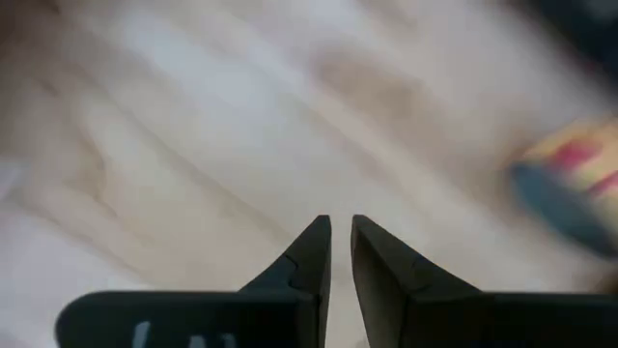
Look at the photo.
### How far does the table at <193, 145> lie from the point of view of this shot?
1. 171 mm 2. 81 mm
1.

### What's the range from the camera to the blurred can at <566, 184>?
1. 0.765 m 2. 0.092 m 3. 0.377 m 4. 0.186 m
4.

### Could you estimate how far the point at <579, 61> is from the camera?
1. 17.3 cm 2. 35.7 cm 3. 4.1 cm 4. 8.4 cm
1.

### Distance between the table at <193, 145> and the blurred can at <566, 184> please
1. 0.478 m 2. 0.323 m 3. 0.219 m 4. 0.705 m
3.

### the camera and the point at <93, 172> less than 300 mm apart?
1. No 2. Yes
2.

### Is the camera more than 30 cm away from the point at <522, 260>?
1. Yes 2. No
2.

